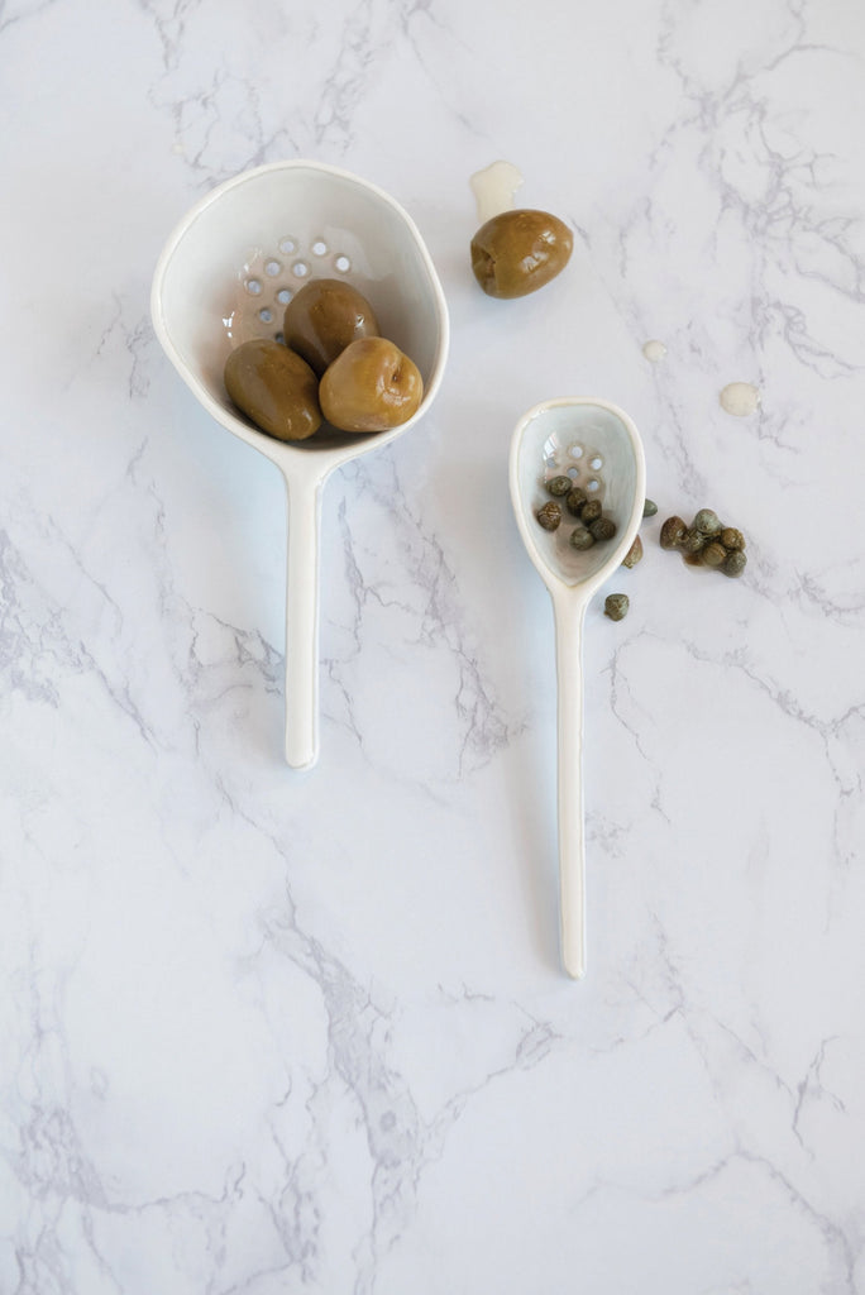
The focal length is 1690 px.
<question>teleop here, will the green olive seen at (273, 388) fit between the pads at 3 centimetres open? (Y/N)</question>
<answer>Y</answer>
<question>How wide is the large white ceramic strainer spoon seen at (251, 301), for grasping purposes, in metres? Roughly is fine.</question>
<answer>0.07 metres</answer>
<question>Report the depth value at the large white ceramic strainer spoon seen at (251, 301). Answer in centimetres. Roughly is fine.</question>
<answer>42 centimetres</answer>
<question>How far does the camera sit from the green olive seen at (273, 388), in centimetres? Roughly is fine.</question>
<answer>40 centimetres</answer>
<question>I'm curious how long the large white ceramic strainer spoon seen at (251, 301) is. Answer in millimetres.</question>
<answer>150 millimetres</answer>
